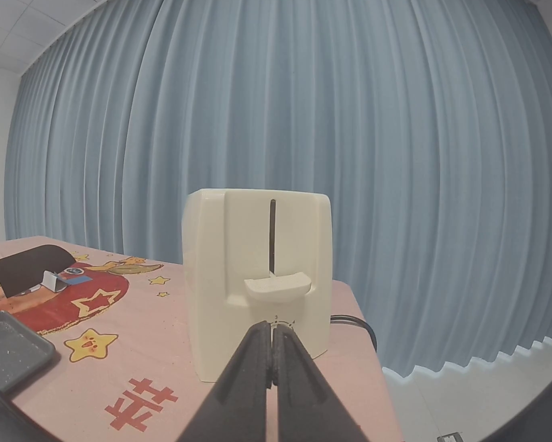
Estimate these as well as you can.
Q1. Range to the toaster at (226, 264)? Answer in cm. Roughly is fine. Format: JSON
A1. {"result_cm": 15}

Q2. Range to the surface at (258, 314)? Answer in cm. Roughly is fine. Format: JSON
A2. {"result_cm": 15}

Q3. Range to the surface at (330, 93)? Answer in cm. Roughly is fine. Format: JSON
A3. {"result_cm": 78}

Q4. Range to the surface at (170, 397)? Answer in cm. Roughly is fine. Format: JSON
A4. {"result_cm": 12}

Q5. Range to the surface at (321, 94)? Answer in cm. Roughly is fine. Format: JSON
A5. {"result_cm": 75}

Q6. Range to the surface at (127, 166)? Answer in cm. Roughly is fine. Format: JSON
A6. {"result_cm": 94}

